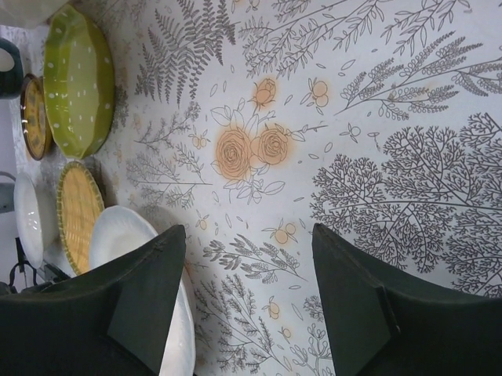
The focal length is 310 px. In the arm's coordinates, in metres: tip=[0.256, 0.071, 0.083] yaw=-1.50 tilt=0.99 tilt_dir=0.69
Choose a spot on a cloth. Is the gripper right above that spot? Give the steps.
Cloth: pixel (243, 266)
Going straight down, the gripper lands at: (322, 210)
Error right in the image: about -0.072 m
Error up in the image: about -0.058 m
Image right, in the arm's axes = (cos(yaw), sin(yaw)) = (cos(-1.50), sin(-1.50)) = (0.071, -0.997)
Image up, in the arm's axes = (-sin(yaw), cos(yaw)) = (0.997, 0.071)
Move = error right * image right + error up * image up = -0.072 * (0.071, -0.997) + (-0.058) * (0.997, 0.071) = (-0.063, 0.068) m
Goal = tip + move = (0.256, 0.071) + (-0.063, 0.068) = (0.193, 0.139) m
Length of the move = sqrt((-0.063)^2 + 0.068^2) = 0.093 m
Lined up (within 0.02 m)? 0.093 >= 0.02, so no
